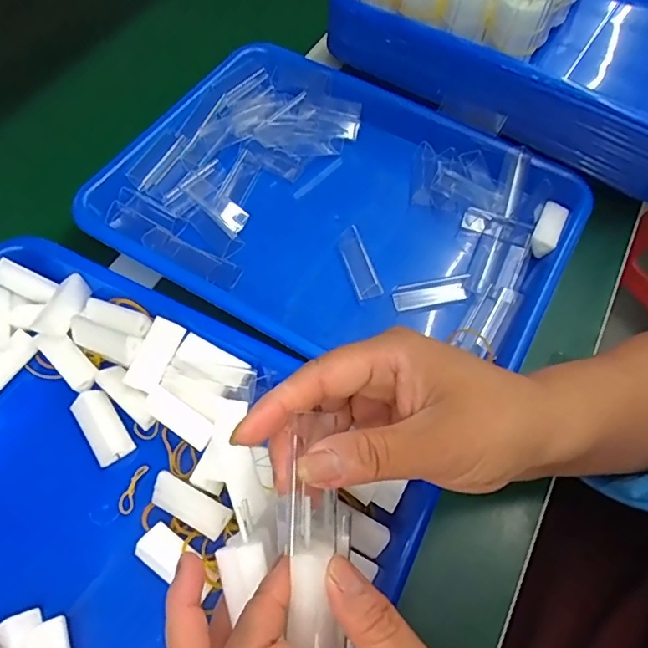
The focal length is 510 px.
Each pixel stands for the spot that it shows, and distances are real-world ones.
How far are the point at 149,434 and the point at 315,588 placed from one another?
16.8 centimetres

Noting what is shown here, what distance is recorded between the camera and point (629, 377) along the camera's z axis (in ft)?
0.872

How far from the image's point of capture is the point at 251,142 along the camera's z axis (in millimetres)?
422

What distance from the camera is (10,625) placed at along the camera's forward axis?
0.257 meters

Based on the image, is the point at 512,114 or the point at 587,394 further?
the point at 512,114

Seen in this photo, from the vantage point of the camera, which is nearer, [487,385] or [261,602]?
[261,602]

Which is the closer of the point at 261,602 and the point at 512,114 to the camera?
the point at 261,602

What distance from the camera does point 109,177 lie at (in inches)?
15.38

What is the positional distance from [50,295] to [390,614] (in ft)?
0.958

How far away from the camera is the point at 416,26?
0.407 m

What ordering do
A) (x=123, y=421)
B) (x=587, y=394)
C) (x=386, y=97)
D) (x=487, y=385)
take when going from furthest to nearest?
(x=386, y=97), (x=123, y=421), (x=587, y=394), (x=487, y=385)

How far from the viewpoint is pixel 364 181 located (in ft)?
1.422

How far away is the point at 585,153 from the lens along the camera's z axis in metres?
0.405

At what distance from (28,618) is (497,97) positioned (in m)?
0.464

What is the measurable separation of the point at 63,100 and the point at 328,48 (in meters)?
0.661

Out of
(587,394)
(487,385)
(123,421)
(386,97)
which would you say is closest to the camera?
(487,385)

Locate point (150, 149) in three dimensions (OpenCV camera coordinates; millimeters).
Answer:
(-140, -140, 410)

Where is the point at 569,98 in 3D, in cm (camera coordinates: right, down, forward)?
(18.3, -16.8, 38.1)

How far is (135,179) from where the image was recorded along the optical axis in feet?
1.310

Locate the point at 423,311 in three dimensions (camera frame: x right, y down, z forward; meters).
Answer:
(0.072, -0.009, 0.373)

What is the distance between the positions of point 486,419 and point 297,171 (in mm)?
291

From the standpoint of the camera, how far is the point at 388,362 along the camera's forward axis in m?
0.211

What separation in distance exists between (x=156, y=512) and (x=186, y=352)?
96 millimetres
